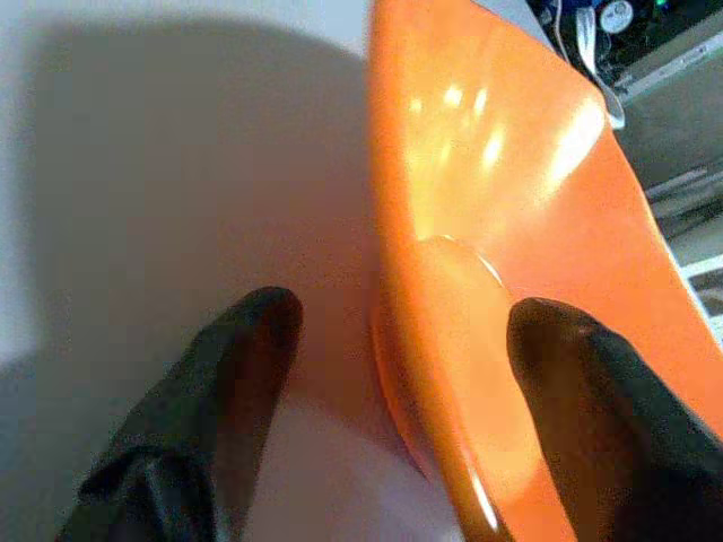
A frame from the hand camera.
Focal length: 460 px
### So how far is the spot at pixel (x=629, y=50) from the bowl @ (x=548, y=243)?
Roughly 0.737 m.

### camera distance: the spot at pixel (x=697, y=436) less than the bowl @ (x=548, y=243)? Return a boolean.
True

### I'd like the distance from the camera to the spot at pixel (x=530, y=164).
It's about 0.177 m away.

